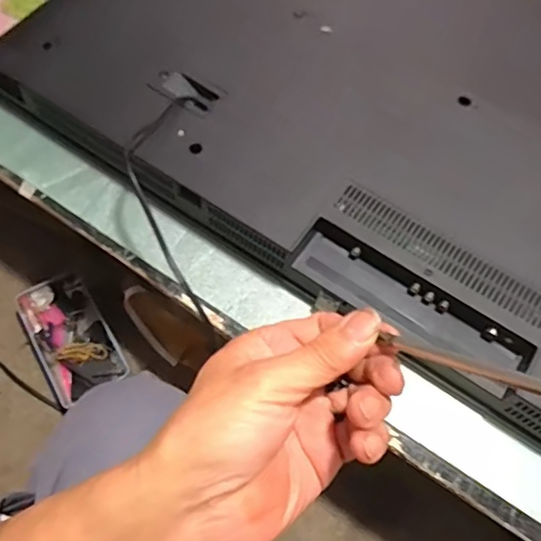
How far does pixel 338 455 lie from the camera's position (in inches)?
10.88

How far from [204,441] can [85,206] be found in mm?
392

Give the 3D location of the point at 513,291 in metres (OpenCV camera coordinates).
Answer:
(0.204, 0.018, 0.468)

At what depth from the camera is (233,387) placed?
0.25 metres

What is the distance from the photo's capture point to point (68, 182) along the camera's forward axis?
0.58m

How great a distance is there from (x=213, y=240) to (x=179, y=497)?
0.34 meters

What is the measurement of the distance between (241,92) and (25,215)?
0.45m

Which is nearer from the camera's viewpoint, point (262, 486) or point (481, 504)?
point (262, 486)

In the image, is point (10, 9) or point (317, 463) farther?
point (10, 9)

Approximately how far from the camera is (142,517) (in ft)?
0.78

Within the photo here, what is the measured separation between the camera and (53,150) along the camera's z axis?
0.59 m

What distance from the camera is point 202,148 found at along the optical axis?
1.706 feet

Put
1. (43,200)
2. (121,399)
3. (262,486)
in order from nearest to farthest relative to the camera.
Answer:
(262,486) < (121,399) < (43,200)

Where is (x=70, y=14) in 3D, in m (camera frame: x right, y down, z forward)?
(-0.211, -0.271, 0.590)

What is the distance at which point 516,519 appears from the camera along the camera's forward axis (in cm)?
46.3

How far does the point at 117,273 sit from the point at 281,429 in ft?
2.02

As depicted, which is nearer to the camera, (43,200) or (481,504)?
(481,504)

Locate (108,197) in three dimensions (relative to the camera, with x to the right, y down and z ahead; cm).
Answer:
(-16.7, -7.4, 57.2)

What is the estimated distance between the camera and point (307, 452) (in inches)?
10.76

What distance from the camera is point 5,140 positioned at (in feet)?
1.99

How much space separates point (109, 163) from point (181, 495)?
0.41 meters

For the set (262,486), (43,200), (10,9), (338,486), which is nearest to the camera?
(262,486)

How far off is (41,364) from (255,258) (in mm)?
408
